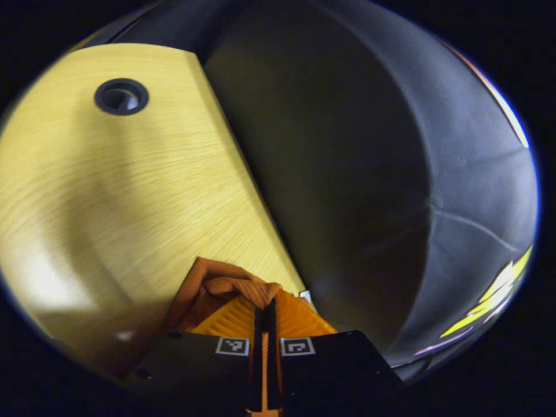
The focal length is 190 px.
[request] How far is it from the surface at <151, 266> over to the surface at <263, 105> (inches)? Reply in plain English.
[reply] The distance from the surface at <151, 266> to the surface at <263, 105> is 7.8 inches.
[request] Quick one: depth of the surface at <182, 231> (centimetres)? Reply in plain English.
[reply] Seen from the camera, the surface at <182, 231> lies at a depth of 13.5 centimetres.
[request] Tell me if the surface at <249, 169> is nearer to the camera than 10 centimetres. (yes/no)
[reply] No
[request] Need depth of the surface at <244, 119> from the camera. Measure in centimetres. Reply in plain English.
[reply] Relative to the camera, the surface at <244, 119> sits at a depth of 19.4 centimetres.
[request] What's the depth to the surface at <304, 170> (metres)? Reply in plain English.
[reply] The distance from the camera to the surface at <304, 170> is 0.185 metres.
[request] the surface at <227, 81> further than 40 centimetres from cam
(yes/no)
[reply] No
